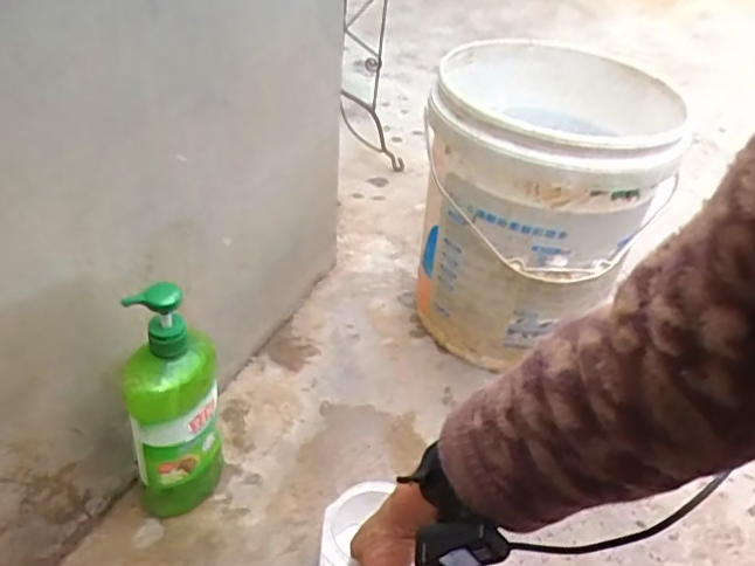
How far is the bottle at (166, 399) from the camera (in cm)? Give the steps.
Edges: (161, 281), (178, 515)
True size ≈ 23.3 cm
Size in pixels = sqrt((178 - 161)^2 + (515 - 281)^2) = 235 px
Focal length ≈ 670 px
Distance from the camera = focal length * true size / size in pixels = 670 * 23.3 / 235 = 66.4 cm
